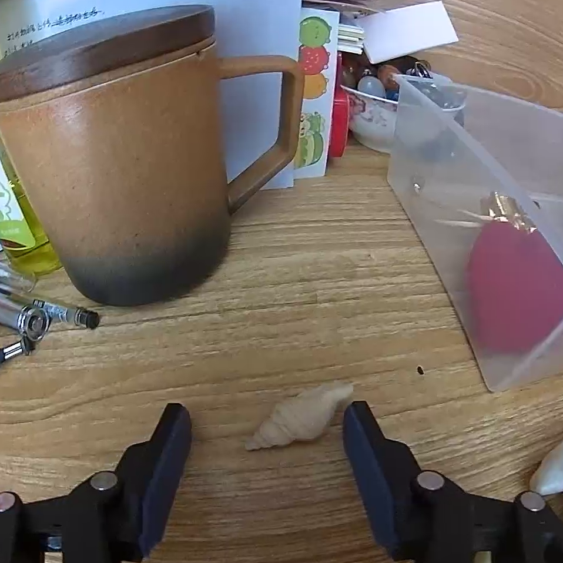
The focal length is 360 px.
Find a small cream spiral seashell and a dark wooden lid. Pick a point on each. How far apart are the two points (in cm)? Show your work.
Small cream spiral seashell: at (300, 418), depth: about 12.4 cm
Dark wooden lid: at (102, 50), depth: about 6.7 cm
Difference across the image: about 11.7 cm
Depth difference = 12.4 - 6.7 = 5.7 cm
Total distance = sqrt(difference across the image^2 + depth difference^2) = sqrt(11.7^2 + 5.7^2) = 13.0 cm
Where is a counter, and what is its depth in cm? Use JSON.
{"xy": [298, 270], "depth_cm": 16.8}
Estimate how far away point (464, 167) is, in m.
0.118
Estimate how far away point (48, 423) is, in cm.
12.4
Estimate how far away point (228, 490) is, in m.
0.112
